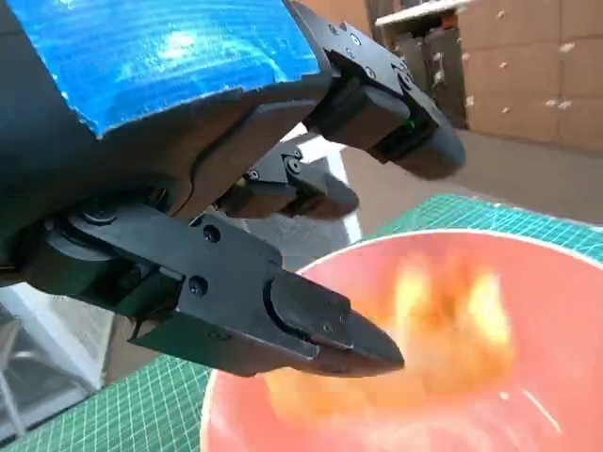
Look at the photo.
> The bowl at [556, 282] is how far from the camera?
0.190 m
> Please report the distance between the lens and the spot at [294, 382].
0.209 m
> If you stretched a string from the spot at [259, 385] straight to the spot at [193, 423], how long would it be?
0.118 m
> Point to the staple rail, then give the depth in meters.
not found
